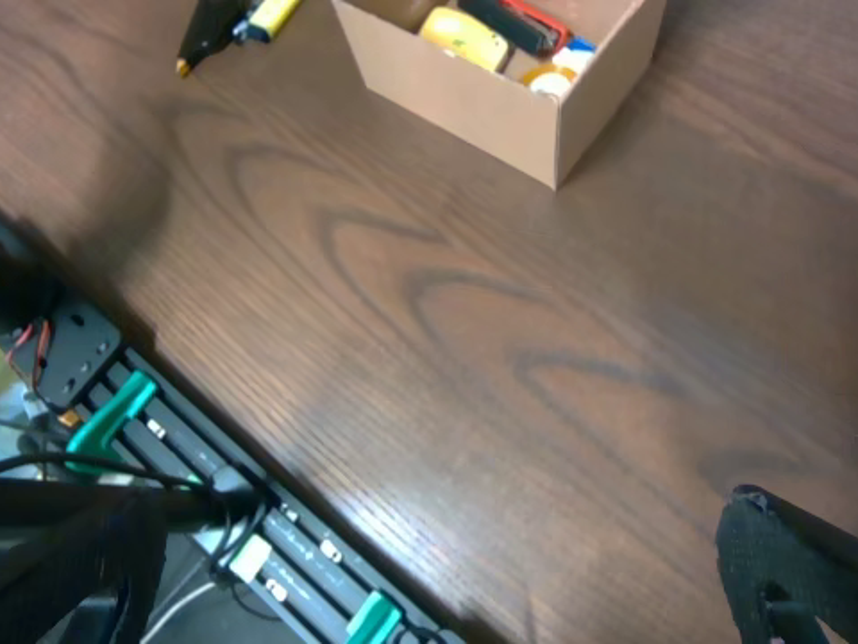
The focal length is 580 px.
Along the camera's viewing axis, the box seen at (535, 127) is 15.5 in out.
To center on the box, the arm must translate right.
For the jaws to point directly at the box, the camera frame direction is up.
